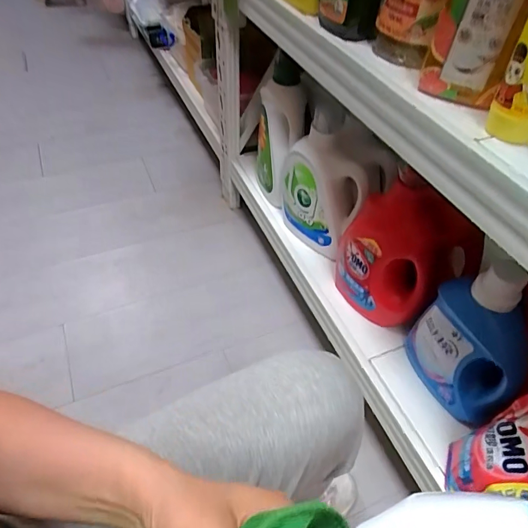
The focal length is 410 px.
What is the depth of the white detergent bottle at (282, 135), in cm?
91.1
